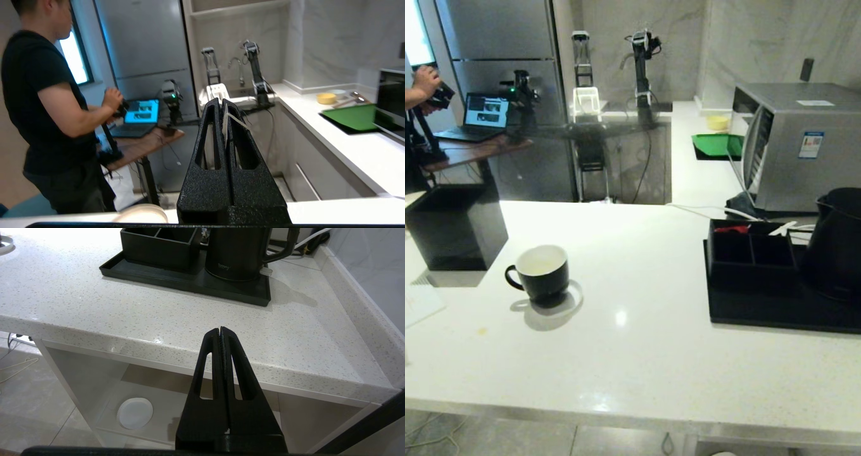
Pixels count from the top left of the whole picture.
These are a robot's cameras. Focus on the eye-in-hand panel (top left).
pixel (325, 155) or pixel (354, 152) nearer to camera pixel (354, 152)
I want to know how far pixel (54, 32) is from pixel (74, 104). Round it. 33 centimetres
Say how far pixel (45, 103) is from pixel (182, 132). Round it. 78 centimetres
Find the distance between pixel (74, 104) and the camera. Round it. 76 centimetres
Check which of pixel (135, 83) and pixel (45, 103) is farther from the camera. pixel (135, 83)
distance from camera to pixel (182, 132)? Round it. 136 centimetres
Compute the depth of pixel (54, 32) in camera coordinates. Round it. 83 centimetres
